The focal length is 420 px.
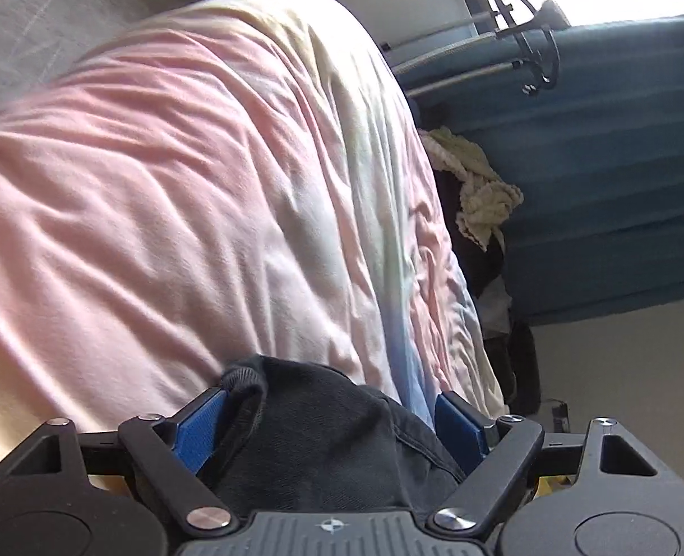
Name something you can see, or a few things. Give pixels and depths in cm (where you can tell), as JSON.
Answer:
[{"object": "garment", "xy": [337, 460]}, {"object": "blue curtain", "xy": [645, 174], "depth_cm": 154.3}]

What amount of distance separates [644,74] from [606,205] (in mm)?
680

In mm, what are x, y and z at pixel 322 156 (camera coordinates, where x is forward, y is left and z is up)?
(325, 15, 97)

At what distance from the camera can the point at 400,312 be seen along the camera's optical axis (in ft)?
1.39

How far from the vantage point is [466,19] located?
3.867 feet

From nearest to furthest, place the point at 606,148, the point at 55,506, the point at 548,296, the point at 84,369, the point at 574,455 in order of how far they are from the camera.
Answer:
the point at 55,506
the point at 574,455
the point at 84,369
the point at 606,148
the point at 548,296

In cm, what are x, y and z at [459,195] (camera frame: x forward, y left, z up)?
(151.4, -43.8, 30.9)

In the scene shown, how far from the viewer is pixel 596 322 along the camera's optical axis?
220.2 cm

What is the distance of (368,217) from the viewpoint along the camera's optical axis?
395 mm

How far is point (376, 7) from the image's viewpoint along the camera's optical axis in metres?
1.37

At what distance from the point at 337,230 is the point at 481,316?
1585 millimetres

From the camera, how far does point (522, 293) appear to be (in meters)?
2.23

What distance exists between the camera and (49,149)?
0.14 meters

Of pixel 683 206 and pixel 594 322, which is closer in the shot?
pixel 683 206

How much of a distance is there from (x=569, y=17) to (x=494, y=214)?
0.89 metres

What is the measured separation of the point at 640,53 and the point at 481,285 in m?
1.22

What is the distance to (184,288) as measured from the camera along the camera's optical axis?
163mm

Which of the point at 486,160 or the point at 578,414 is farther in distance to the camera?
the point at 578,414
